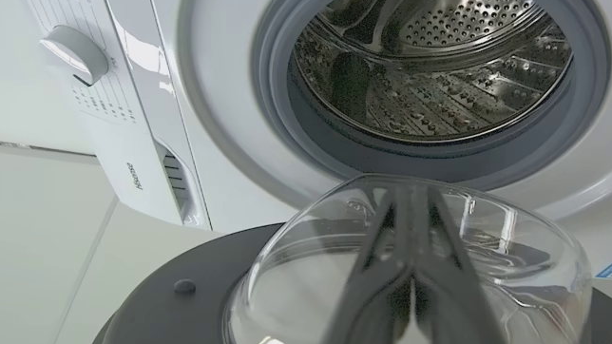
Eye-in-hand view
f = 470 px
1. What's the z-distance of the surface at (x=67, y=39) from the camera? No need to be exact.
Approx. 0.45 m
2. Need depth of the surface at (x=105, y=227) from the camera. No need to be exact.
Approx. 1.50 m
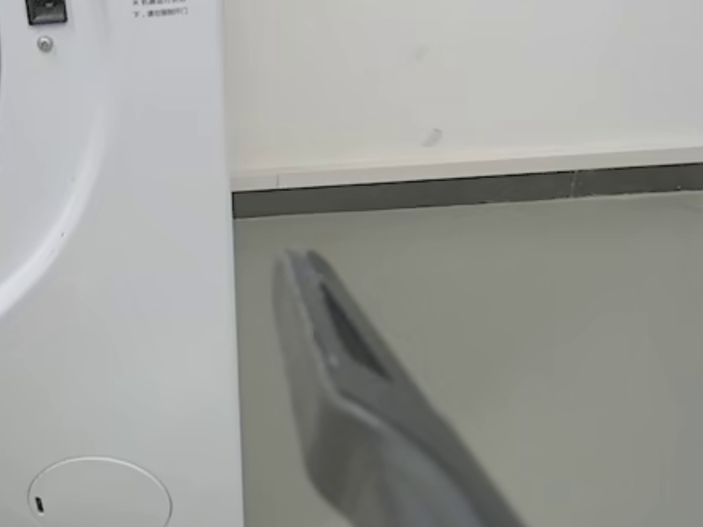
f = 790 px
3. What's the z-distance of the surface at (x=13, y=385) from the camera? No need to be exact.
Approx. 0.52 m
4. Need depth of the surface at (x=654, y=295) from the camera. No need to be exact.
Approx. 1.04 m
